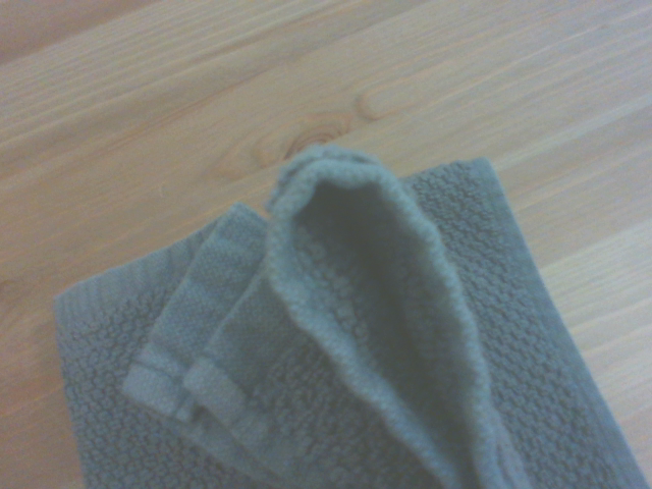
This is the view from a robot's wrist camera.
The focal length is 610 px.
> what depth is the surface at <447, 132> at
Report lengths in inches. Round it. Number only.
11
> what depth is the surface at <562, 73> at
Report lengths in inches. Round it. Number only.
11
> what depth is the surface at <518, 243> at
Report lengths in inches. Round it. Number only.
11
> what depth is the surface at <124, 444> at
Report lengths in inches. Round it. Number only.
10
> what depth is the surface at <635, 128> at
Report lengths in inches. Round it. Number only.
11
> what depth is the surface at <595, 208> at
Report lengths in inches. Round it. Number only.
11
